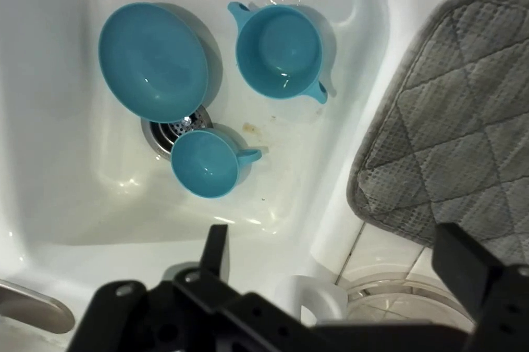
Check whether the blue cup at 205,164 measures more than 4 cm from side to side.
yes
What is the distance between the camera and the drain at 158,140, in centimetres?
56.5 cm.
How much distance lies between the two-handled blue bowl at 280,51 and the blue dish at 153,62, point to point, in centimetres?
They're about 16.8 cm apart.
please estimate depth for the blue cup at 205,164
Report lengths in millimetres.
Somewhere near 550 mm.
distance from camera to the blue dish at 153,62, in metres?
The depth is 0.496 m.
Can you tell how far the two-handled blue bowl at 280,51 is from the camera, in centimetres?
45.3 cm from the camera.
